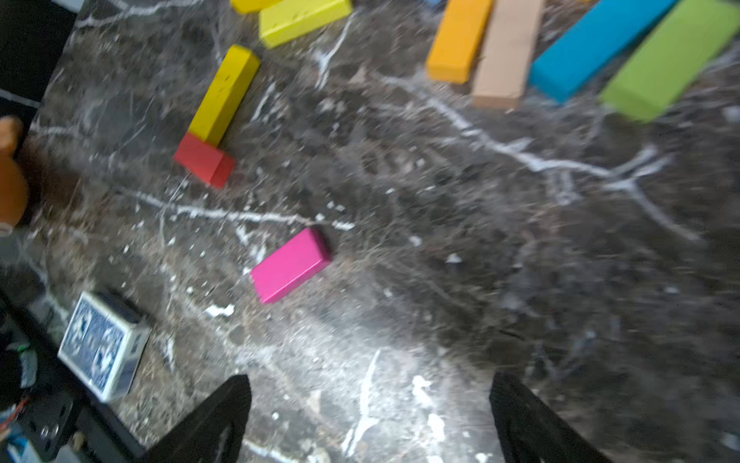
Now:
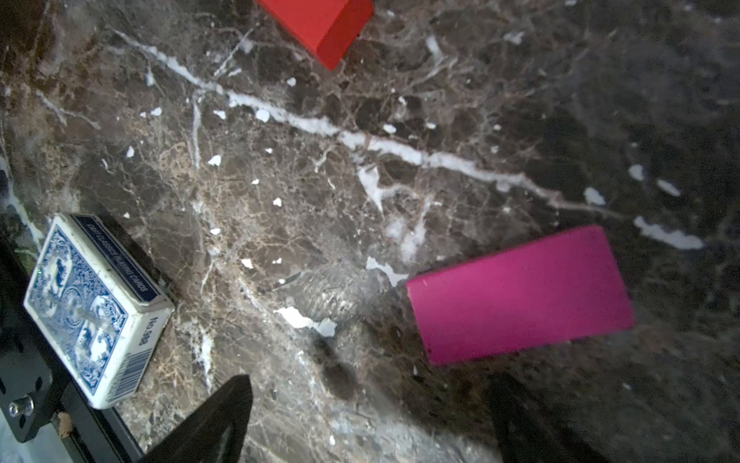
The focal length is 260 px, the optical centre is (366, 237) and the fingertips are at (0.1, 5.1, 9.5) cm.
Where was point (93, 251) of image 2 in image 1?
[105, 304]
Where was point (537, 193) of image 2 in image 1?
[301, 221]
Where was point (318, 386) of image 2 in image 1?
[228, 343]
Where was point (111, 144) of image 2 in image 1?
[115, 247]
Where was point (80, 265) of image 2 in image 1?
[96, 315]
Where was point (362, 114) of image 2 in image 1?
[236, 204]
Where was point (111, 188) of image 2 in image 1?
[114, 272]
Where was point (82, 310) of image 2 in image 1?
[96, 342]
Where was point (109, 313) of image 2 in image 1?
[113, 337]
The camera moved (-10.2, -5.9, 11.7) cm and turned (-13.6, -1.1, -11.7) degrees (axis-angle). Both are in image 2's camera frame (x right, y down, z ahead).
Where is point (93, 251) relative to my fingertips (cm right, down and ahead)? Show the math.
Match in image 1: (105, 304)
Lens distortion: small, but non-square pixels can throw off triangulation
Depth by eye ≈ 14.5 cm
Right of the camera = (x - centre x) × depth / focal length = (93 - 366) × 14.5 / 260 = -15.2 cm
Down from the camera = (y - centre y) × depth / focal length = (251 - 237) × 14.5 / 260 = 0.8 cm
From the fingertips = (right, down, depth) - fingertips = (-15.2, 0.8, 14.5) - (0.1, 5.1, 9.5) = (-15.3, -4.3, 5.0) cm
Would the fingertips close on that exact spot? no
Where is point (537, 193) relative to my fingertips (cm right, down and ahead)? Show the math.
Match in image 1: (301, 221)
Lens distortion: small
With the camera's turn undone = (301, 221) rotated by (13.6, 1.1, 11.7) degrees = (314, 144)
Disparity in x = 314 - 537 = -223 px
Pixels from centre = 314 - 366 = -52 px
Depth = (focal length × move right - pixels from centre × move ahead) / disparity = (260 × (-10.2) - (-52) × 11.7) / (-223) = (-2652 - (-608.4)) / (-223) = -2043.6 / (-223) = 9.2 cm
Right of the camera = (x - centre x) × depth / focal length = (537 - 366) × 9.2 / 260 = 6.1 cm
Down from the camera = (y - centre y) × depth / focal length = (193 - 237) × 9.2 / 260 = -1.6 cm
From the fingertips = (right, down, depth) - fingertips = (6.1, -1.6, 9.2) - (0.1, 5.1, 9.5) = (6.0, -6.7, -0.3) cm
Would the fingertips close on that exact spot? no
